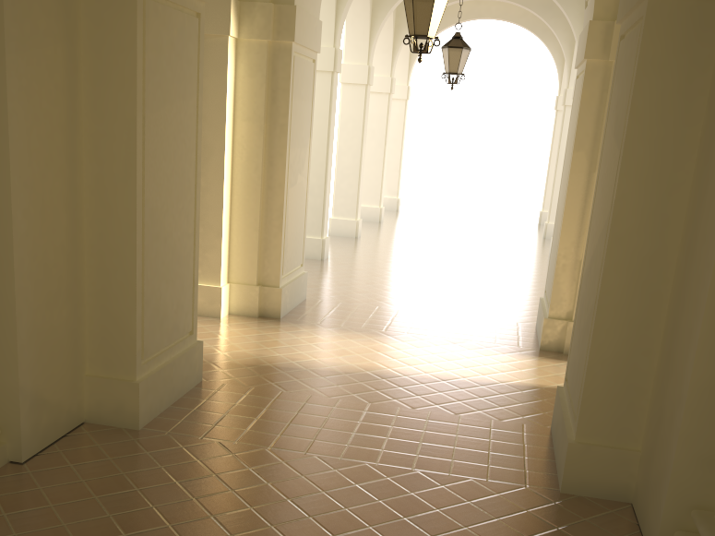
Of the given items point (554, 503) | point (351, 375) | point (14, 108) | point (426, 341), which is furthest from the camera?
point (426, 341)

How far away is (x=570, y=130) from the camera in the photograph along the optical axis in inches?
434

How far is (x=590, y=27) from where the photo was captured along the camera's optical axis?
9.90 metres

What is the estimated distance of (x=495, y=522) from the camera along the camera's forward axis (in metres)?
5.57

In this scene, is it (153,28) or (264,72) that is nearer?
(153,28)

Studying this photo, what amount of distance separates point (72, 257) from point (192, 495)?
7.14ft

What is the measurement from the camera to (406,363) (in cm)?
938

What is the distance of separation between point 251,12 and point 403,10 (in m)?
13.2

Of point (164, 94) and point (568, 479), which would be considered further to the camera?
point (164, 94)

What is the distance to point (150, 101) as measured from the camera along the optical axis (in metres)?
6.58

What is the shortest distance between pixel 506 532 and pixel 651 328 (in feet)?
6.01

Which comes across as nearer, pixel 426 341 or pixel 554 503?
pixel 554 503

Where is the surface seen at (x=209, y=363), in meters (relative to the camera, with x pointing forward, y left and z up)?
(8.77, 1.62, -1.05)

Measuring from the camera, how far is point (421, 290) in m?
14.0

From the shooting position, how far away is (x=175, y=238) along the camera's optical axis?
7315mm

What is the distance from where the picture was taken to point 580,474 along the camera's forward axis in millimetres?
6103

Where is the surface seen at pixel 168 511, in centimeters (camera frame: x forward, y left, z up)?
(533, 129, -165)

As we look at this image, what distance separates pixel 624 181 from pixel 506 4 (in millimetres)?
21686

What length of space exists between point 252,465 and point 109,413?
4.72ft

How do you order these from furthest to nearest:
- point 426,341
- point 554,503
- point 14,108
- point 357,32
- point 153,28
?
point 357,32 > point 426,341 > point 153,28 > point 554,503 > point 14,108

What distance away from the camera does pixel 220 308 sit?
10807mm

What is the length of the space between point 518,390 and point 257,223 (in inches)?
167

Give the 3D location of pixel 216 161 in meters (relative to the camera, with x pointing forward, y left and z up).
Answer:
(10.56, 1.81, 1.34)
